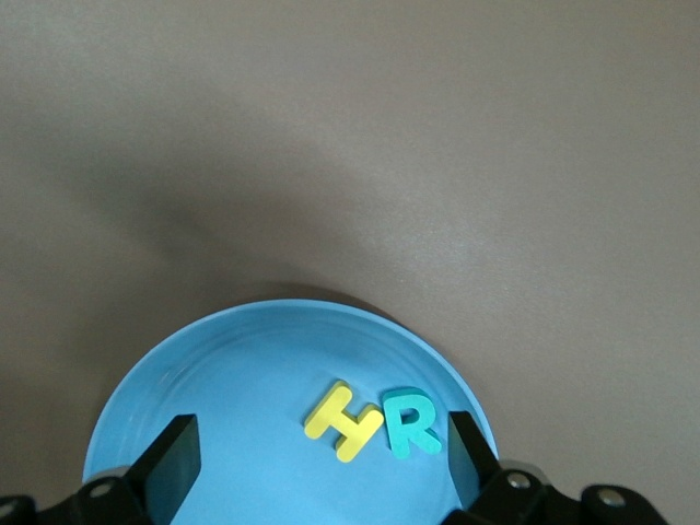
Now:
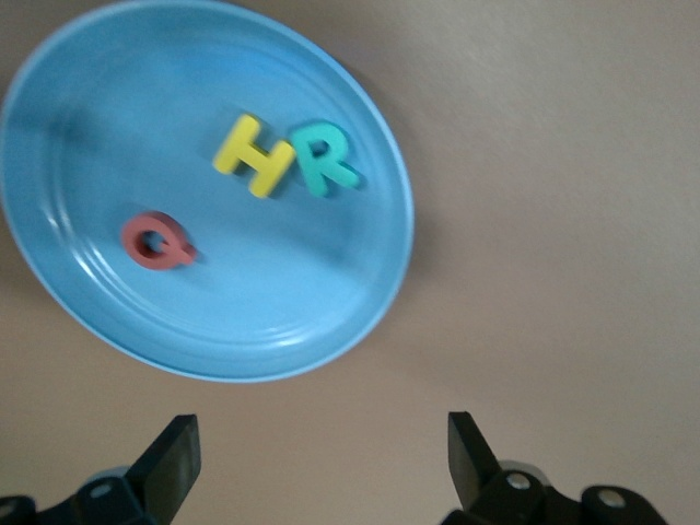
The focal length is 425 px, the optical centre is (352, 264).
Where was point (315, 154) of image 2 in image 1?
[403, 420]
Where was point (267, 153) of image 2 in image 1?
[356, 418]
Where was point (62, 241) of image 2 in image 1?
hidden
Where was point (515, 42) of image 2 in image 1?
[576, 323]
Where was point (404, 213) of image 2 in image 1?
hidden
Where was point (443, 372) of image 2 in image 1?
out of view
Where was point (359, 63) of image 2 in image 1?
[444, 340]
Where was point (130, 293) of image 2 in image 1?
out of view
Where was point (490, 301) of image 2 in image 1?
out of view
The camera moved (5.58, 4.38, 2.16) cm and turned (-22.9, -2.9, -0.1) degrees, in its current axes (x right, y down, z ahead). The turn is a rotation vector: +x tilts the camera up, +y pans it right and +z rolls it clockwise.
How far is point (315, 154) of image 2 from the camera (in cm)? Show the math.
Match in image 1: (403, 420)
Lens distortion: small
Without the rotation = (403, 420) rotated by (22.9, 2.9, 0.1) degrees = (421, 244)
Shift in x = 421 - 315 = 106 px
Pixels from centre = 421 - 352 = 69 px
Depth = (focal length * move right - pixels from centre * move ahead) / shift = (425 * 5.58 - 69 * 2.16) / 106 = (2371.5 - 149.04) / 106 = 2222.46 / 106 = 21.0 cm
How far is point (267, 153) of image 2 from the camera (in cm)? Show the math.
Match in image 1: (356, 418)
Lens distortion: small
Without the rotation = (356, 418) rotated by (22.9, 2.9, 0.1) degrees = (377, 242)
Shift in x = 377 - 267 = 110 px
Pixels from centre = 377 - 352 = 25 px
Depth = (focal length * move right - pixels from centre * move ahead) / shift = (425 * 5.58 - 25 * 2.16) / 110 = (2371.5 - 54) / 110 = 2317.5 / 110 = 21.1 cm
